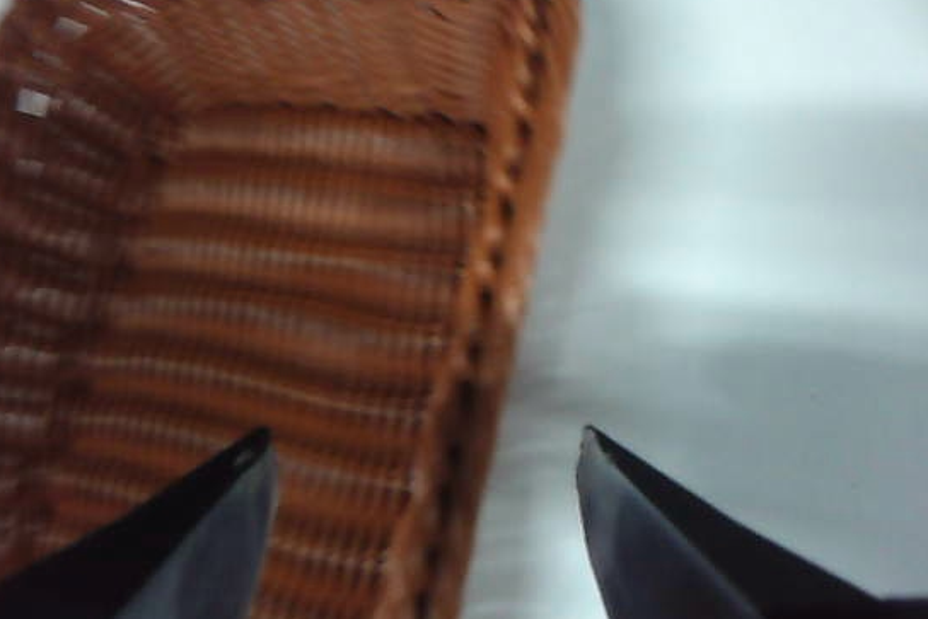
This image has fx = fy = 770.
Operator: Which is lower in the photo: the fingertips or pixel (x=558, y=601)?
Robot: pixel (x=558, y=601)
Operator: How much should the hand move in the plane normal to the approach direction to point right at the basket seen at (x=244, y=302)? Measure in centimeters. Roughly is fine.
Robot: 6 centimeters left / 2 centimeters down
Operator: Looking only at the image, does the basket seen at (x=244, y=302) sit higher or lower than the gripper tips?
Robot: higher
